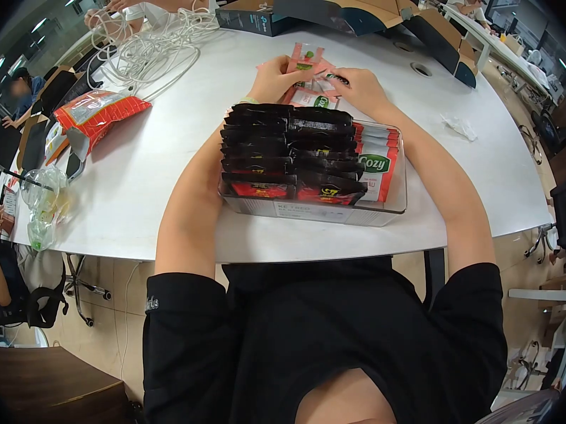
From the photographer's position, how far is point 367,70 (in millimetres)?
284

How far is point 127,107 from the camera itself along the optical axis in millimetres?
331

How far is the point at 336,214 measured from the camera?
0.783 feet

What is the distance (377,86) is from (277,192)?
0.26 m

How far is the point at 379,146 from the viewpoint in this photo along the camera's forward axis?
0.770ft

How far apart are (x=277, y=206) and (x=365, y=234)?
12.3 centimetres

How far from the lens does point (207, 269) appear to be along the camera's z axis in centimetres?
21.9

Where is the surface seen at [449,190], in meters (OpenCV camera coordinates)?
(0.231, -0.031, 0.236)

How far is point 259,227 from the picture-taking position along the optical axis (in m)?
0.28

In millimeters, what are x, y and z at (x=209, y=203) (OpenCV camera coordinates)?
(-83, -10, 237)

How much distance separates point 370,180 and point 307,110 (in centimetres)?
11.3

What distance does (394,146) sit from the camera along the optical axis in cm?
22.9

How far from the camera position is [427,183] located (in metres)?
0.27

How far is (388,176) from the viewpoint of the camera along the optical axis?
9.97 inches

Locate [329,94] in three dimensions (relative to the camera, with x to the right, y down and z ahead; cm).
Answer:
(8.5, -21.3, 34.3)
